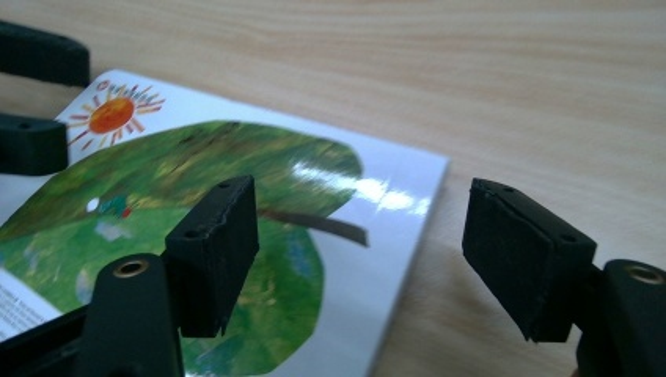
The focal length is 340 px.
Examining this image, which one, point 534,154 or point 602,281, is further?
point 534,154

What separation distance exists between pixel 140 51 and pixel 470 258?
0.209 m

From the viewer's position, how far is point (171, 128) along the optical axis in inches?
5.77

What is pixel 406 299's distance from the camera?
0.110 metres

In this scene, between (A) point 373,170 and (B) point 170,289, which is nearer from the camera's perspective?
(B) point 170,289

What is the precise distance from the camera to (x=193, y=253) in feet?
0.213

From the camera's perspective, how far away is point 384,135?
0.467 feet

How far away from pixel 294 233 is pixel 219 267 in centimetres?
4.3

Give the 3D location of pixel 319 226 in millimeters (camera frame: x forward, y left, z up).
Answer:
(111, 4, -13)

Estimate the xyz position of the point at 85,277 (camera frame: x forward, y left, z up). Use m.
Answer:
(0.118, 0.086, -0.031)

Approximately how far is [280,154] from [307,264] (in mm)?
44

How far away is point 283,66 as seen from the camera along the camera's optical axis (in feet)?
0.565

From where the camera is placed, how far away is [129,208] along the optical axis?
0.426 ft

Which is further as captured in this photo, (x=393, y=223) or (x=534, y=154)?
(x=534, y=154)

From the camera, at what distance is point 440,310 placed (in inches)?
4.22

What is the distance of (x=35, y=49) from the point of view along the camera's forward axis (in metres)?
0.158

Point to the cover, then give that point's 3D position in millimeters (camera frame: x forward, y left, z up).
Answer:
(195, 179), at (131, 52, 3)

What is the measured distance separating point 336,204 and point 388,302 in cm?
3.5
